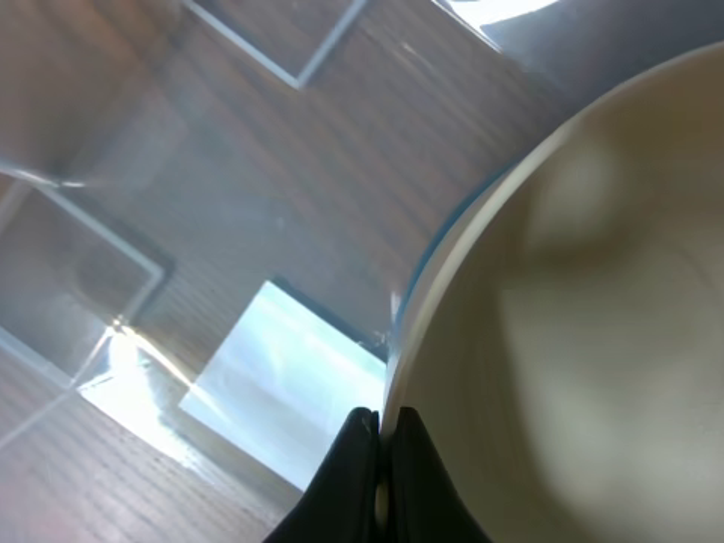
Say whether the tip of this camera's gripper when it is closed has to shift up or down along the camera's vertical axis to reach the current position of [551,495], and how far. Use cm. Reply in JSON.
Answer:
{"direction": "down", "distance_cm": 3.0}

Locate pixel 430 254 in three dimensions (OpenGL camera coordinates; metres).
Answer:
(0.031, 0.008, -0.218)

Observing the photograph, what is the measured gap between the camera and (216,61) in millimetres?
218

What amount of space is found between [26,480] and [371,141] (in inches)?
8.82

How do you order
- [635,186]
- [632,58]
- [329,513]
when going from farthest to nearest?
1. [632,58]
2. [635,186]
3. [329,513]

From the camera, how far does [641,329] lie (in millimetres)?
139

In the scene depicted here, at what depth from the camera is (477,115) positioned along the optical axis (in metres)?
0.217

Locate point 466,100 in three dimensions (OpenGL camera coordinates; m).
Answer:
(0.047, 0.077, -0.217)

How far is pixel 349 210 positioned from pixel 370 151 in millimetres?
28

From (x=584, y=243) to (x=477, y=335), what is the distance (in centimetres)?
4.0

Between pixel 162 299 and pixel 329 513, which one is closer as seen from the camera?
pixel 329 513

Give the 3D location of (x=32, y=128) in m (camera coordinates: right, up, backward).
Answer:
(-0.146, 0.064, -0.221)

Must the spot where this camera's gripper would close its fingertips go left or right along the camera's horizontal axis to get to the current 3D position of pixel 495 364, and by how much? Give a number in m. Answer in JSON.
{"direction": "right", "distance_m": 0.034}

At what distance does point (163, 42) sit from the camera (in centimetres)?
21.8

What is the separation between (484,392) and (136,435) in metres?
0.173

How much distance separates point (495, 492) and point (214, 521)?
155 mm

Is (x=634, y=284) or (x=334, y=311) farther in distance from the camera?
(x=334, y=311)

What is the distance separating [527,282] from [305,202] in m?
0.116

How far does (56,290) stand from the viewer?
0.225 m

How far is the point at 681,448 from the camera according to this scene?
141 millimetres

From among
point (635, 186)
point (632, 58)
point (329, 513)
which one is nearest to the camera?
point (329, 513)

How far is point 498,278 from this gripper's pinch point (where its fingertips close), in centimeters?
6.1

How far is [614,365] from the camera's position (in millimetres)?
140

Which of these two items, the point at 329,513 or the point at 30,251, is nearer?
the point at 329,513

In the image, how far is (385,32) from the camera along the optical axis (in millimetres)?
215

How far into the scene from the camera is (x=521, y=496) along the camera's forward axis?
135 millimetres

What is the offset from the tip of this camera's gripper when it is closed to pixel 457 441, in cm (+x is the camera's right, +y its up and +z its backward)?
(2.3, -1.1, -3.6)
